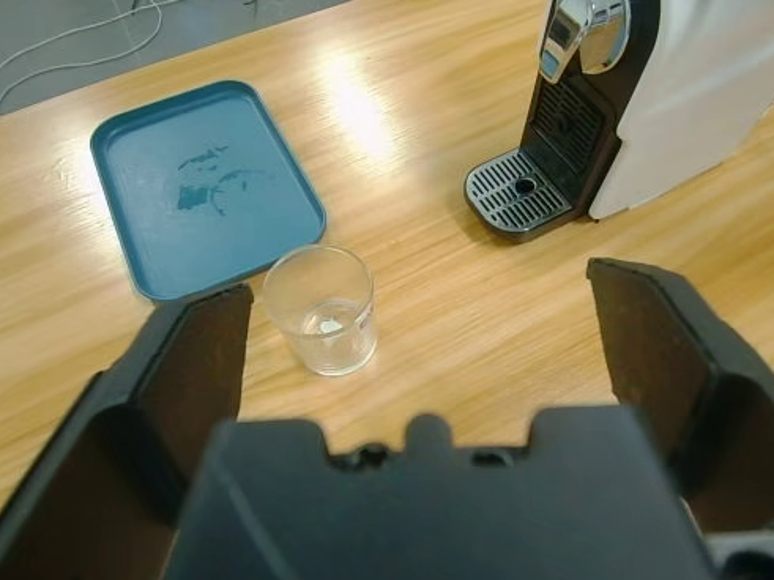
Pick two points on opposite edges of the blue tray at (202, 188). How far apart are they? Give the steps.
Real size ≈ 17.4 cm
Edge pixels: (112, 220), (294, 157)
Size in the image = sqrt((294 - 112)^2 + (220 - 157)^2) = 193 px
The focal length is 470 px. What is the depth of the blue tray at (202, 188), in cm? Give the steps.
Depth = focal length * real size / size in the image = 470 * 17.4 / 193 = 42.4 cm
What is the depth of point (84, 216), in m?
0.432
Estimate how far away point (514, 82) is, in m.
0.518
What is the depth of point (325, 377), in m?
0.368
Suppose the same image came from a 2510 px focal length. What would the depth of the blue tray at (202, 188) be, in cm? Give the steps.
Depth = focal length * real size / size in the image = 2510 * 17.4 / 193 = 226.3 cm
